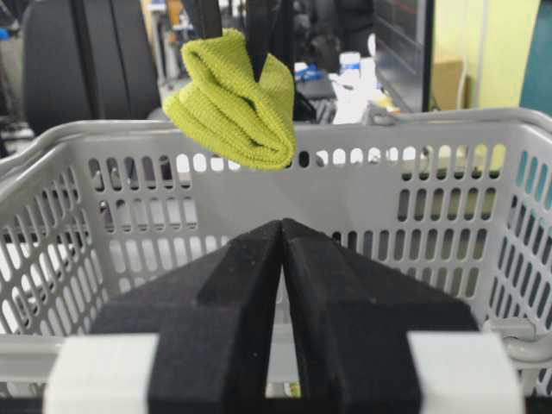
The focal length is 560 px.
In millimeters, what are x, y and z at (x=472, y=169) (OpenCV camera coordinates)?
(166, -38, 465)

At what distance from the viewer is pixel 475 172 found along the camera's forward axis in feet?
1.516

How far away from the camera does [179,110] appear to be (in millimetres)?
311

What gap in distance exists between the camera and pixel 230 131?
30.8 centimetres

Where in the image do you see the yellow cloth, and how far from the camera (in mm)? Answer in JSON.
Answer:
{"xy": [234, 98], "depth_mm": 304}

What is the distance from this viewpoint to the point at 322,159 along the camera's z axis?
0.473 meters

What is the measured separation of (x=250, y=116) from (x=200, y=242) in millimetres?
222

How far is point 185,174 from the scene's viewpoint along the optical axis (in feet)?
1.560

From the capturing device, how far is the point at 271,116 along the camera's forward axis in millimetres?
303

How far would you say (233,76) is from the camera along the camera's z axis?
0.299 meters

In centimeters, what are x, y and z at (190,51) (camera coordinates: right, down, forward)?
(-4.4, -8.7, 29.8)

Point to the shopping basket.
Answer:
(483,121)

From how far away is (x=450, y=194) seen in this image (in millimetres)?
473
